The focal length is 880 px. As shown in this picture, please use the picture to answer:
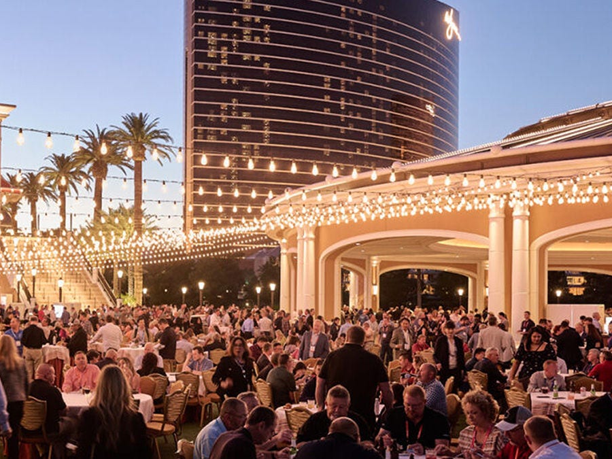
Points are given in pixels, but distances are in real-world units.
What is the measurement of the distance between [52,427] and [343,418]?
17.2 ft

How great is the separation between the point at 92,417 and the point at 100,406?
8 centimetres

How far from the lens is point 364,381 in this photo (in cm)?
839

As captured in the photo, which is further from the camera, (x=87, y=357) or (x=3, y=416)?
(x=87, y=357)

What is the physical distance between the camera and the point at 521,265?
23778 mm

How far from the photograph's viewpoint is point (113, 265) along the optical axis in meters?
55.4

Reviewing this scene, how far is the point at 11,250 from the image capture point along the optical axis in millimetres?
51268

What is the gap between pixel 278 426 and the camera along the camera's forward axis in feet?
31.6

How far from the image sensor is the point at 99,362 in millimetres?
12568

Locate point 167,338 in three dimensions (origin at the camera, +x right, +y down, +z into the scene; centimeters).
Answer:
(-275, 217, 1761)

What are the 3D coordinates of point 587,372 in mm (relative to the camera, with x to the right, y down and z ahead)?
(4795, 2437, 14808)

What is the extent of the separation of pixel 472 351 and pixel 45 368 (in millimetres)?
11049

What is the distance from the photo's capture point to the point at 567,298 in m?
60.1

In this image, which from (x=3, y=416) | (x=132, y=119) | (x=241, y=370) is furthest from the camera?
(x=132, y=119)

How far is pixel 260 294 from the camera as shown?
74.0 meters

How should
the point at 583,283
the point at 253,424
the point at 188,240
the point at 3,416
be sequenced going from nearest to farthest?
the point at 253,424 → the point at 3,416 → the point at 188,240 → the point at 583,283

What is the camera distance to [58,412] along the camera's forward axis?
390 inches

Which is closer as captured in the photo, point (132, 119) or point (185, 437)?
point (185, 437)

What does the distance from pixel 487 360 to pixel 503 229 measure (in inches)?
476

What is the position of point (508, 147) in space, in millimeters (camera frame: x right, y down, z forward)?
(5775, -2330, 24878)

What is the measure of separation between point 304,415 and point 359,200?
18262 mm

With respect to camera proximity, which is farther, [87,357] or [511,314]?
[511,314]

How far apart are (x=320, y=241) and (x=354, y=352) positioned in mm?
23584
